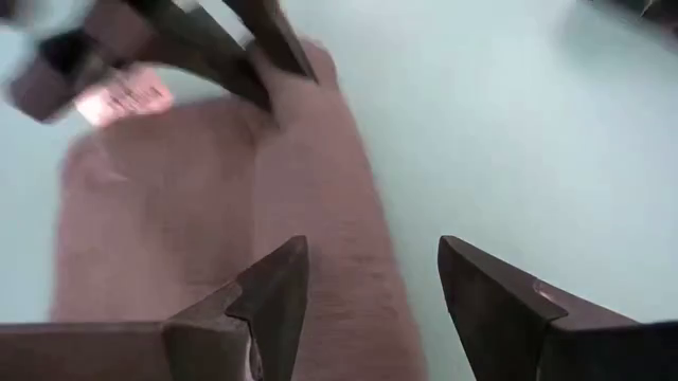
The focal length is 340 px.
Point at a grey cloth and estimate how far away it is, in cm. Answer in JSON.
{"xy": [198, 181], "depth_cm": 19.8}
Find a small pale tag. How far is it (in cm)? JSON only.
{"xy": [144, 94], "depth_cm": 22.1}
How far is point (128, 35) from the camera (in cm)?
15.9
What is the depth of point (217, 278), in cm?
17.1
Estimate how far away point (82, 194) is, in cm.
19.5
